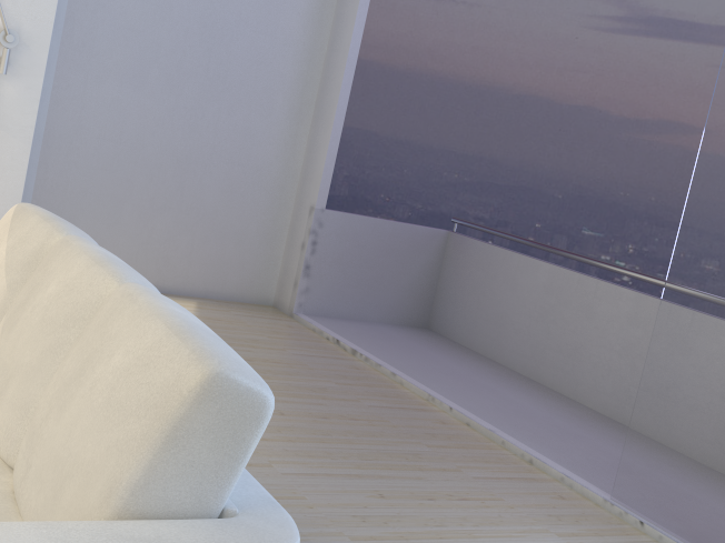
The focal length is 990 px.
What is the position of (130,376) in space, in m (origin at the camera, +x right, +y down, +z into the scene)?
(-0.43, 0.20, 1.84)

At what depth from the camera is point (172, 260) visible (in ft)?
21.7

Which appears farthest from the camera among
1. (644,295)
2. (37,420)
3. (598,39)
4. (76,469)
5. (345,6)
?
(598,39)

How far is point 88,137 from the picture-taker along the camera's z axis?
20.2 feet

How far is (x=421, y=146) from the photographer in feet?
32.5

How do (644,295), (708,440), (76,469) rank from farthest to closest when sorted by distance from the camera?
(644,295)
(708,440)
(76,469)

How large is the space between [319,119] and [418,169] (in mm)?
3274

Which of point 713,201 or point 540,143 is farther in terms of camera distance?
point 540,143

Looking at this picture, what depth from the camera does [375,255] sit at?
22.9 ft

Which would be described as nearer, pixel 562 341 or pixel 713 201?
pixel 713 201

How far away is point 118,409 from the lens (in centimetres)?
181

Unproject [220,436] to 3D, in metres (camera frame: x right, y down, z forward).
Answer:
(-0.25, 0.29, 1.72)

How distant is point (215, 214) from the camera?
6.69 meters

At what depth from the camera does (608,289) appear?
5822 millimetres

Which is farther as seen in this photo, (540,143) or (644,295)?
(540,143)

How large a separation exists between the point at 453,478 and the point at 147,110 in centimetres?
340

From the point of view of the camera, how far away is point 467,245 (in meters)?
7.05

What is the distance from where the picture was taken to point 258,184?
268 inches

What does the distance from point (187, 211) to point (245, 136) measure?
0.65 metres

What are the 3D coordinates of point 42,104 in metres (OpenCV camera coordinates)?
(-1.59, -0.83, 4.86)

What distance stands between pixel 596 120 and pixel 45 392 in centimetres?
791

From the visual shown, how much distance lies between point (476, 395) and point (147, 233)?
2463 millimetres

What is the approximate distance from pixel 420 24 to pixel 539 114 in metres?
1.53
